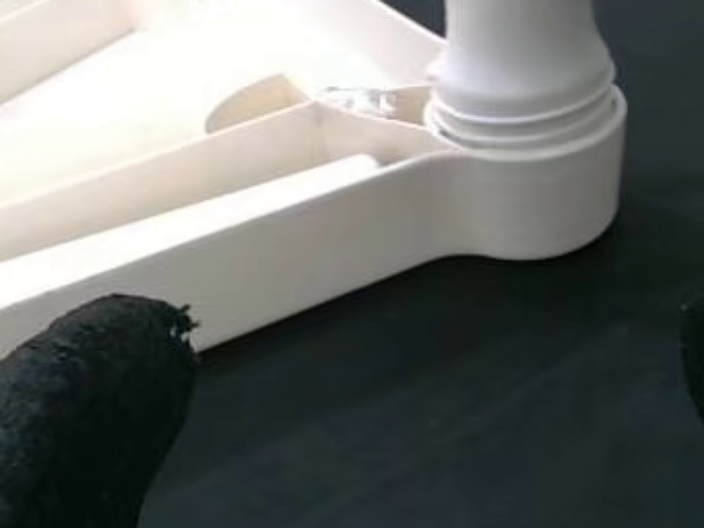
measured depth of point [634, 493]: 173 mm.
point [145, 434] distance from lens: 86 mm.
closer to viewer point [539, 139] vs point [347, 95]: Point [539, 139].
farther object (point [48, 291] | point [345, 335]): Point [345, 335].
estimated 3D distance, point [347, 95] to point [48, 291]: 99 mm.
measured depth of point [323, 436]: 201 mm.
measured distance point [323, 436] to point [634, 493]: 71 mm.
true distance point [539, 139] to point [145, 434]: 149 mm.
